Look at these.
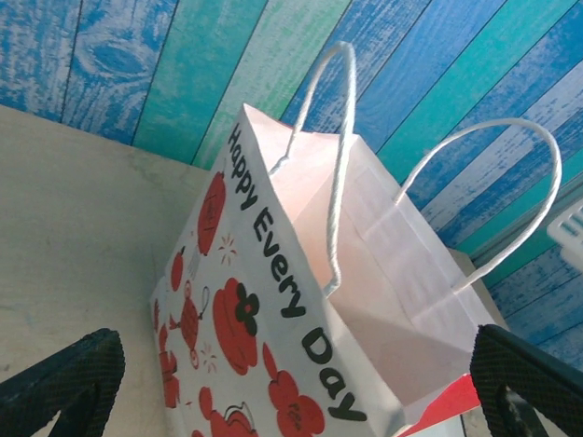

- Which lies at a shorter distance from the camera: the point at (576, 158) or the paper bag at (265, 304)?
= paper bag at (265, 304)
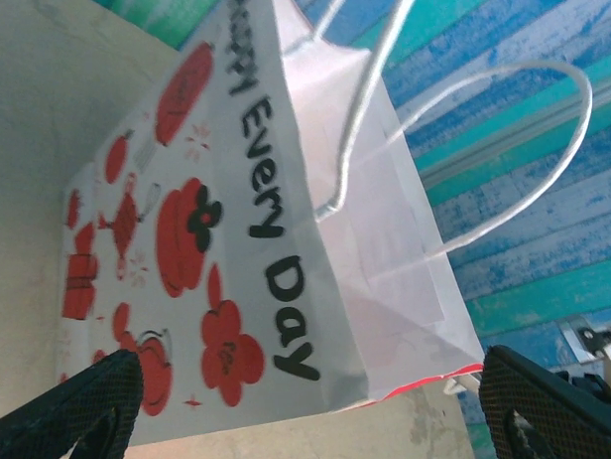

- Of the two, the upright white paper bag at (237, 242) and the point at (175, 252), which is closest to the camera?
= upright white paper bag at (237, 242)
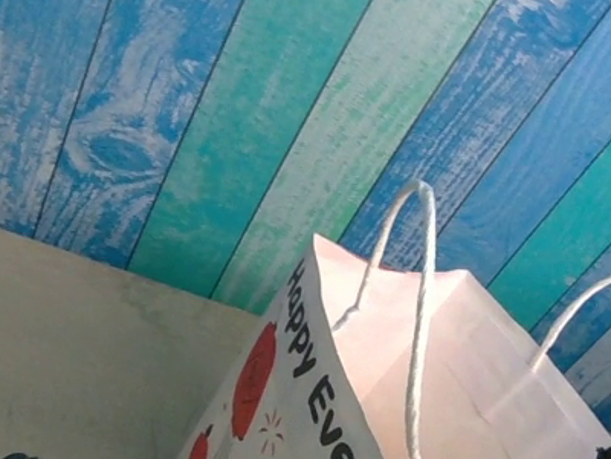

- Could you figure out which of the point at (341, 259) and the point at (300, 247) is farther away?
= point at (300, 247)
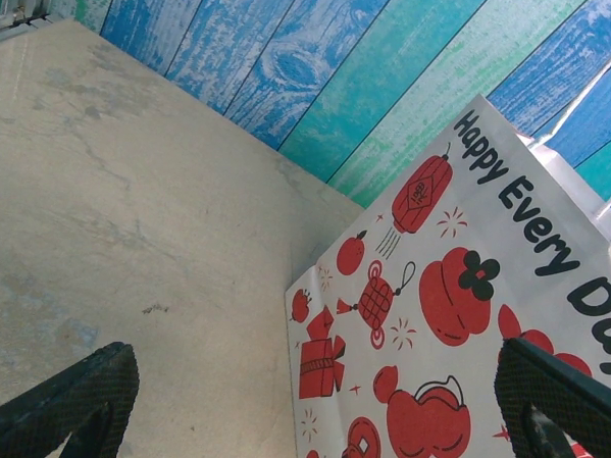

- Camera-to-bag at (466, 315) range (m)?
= 0.224
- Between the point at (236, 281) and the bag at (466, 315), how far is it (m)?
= 0.230
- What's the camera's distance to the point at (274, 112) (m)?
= 0.583
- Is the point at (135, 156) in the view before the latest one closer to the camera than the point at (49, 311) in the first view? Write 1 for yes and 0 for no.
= 0
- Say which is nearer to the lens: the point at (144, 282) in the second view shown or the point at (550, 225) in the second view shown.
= point at (144, 282) in the second view shown
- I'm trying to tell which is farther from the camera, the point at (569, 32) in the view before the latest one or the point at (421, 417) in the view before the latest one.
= point at (569, 32) in the view before the latest one
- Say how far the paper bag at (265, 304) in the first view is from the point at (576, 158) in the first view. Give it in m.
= 0.816
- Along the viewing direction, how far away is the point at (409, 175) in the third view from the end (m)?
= 0.235
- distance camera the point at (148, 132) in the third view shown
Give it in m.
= 0.556
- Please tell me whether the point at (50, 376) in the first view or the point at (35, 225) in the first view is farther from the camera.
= point at (35, 225) in the first view
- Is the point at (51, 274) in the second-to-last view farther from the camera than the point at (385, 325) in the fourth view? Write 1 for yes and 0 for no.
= 1
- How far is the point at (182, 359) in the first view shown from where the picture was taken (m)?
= 0.295
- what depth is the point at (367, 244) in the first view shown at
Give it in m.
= 0.306
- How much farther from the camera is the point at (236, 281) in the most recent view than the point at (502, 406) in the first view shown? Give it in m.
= 0.310
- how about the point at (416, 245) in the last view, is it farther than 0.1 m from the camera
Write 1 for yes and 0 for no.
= 1
